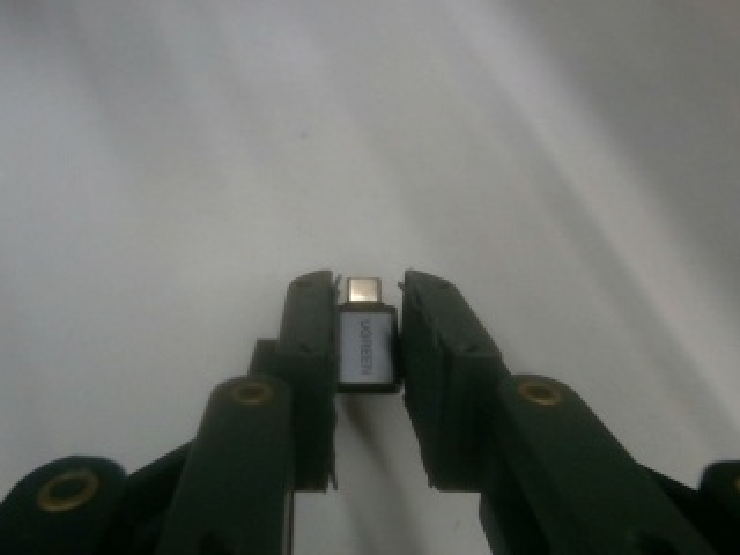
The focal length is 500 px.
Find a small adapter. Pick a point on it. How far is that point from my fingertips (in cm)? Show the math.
Where the fingertips would meet: at (362, 306), depth ≈ 11.2 cm
Small adapter: at (366, 317), depth ≈ 9.0 cm
Ahead = object depth − fingertip depth = 9.0 − 11.2 = -2.2 cm
Right of the fingertips ≈ -0.1 cm
Down from the fingertips ≈ 0.1 cm
Distance = √(ahead² + right² + down²) = √((-2.2)² + (-0.1)² + 0.1²) = 2.2 cm
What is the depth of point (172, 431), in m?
0.12
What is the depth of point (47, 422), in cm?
11.7
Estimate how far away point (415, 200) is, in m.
0.14
